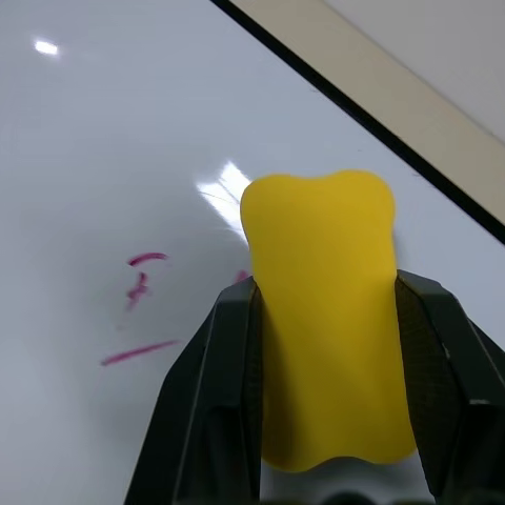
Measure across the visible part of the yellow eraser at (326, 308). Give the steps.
True size: about 6.2 cm
Endpoints: (315, 178), (339, 456)
Apparent size = sqrt((339 - 315)^2 + (456 - 178)^2) = 279 px
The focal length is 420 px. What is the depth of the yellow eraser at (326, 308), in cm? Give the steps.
Depth = focal length * true size / apparent size = 420 * 6.2 / 279 = 9.3 cm
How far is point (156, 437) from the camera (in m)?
0.059
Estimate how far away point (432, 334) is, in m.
0.070
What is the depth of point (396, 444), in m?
0.086
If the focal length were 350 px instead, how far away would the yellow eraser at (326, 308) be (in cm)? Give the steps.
Depth = focal length * true size / apparent size = 350 * 6.2 / 279 = 7.8 cm
